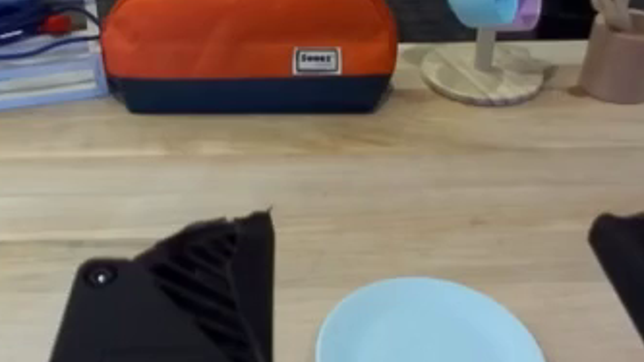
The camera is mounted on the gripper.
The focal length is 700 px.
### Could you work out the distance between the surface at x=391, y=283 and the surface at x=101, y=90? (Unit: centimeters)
Around 31.1 centimeters.

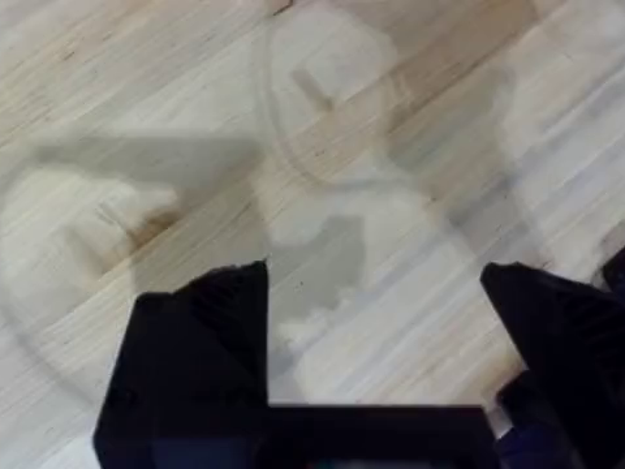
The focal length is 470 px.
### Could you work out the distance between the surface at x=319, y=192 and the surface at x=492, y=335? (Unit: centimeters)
Around 22.4 centimeters.

